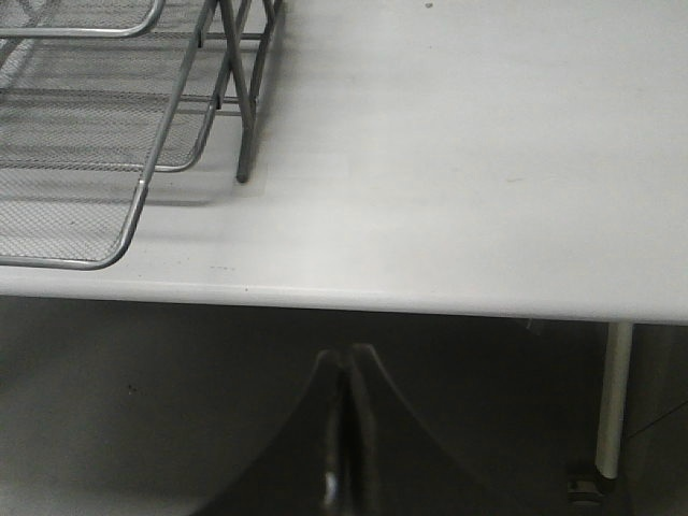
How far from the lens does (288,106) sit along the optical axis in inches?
21.00

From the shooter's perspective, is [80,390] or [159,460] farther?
[80,390]

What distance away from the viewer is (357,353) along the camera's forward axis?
11.0cm

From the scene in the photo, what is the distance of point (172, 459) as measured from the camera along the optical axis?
108.1 cm

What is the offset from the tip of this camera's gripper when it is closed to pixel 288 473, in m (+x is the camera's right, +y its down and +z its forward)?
(-0.010, -0.002, -0.047)

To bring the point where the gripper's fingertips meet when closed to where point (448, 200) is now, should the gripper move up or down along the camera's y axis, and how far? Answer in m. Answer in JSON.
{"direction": "up", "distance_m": 0.071}

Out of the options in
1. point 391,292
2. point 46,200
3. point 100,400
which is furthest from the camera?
point 100,400

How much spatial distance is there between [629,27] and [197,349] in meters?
0.936

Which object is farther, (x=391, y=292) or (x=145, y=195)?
(x=391, y=292)

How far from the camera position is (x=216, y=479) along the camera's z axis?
105.2 centimetres

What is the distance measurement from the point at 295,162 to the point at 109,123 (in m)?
0.192

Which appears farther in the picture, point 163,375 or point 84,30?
point 163,375

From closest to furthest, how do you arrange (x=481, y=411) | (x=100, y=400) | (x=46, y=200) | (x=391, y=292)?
1. (x=391, y=292)
2. (x=46, y=200)
3. (x=481, y=411)
4. (x=100, y=400)

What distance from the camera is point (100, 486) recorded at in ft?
3.463

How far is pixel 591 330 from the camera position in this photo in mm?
1099

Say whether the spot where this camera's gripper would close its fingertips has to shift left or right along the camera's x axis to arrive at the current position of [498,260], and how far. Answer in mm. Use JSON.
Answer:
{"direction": "right", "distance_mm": 124}

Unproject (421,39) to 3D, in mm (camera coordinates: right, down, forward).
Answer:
(89, -227, 585)

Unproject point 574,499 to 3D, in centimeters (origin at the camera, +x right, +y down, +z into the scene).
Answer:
(42.7, 46.3, 97.5)

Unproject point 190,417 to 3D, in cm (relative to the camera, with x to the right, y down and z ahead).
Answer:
(-31.8, 36.5, 112.8)

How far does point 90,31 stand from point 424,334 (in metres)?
0.833

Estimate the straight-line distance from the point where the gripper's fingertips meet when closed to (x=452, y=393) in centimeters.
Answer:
103.5

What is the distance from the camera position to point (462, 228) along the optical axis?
44.5 cm

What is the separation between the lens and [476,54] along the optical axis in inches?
22.31

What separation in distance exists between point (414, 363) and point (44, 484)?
0.783 m

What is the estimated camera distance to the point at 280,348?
1086 millimetres

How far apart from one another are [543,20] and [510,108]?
148 mm

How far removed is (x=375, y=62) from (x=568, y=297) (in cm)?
31.4
